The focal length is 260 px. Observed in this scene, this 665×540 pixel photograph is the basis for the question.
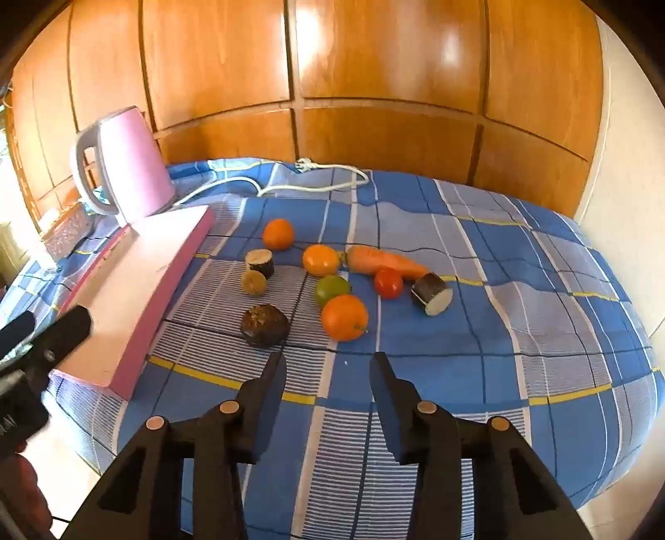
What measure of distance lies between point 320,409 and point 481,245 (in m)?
0.31

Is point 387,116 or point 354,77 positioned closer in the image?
point 354,77

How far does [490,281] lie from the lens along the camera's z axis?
0.26 m

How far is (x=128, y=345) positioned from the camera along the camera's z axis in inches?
6.64

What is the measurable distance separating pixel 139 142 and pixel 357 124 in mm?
426

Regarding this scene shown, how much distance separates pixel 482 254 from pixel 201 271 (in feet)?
1.20

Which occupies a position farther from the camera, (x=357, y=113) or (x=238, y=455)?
(x=357, y=113)

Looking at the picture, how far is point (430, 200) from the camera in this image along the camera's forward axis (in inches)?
15.88

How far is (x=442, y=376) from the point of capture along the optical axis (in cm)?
18.1

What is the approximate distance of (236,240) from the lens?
330mm

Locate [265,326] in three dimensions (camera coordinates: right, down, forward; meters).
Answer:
(-0.050, 0.031, 0.203)

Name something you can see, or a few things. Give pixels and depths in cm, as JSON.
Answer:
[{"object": "blue checked cloth", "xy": [519, 332], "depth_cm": 20.4}, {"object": "fruits", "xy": [328, 283], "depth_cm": 23.3}]

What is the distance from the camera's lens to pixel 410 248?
311 mm

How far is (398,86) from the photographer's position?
1.196ft

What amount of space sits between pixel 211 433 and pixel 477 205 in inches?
19.77

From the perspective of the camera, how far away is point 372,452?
145mm

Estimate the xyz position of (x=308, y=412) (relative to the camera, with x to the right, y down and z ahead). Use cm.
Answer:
(-1.3, 8.9, 16.8)
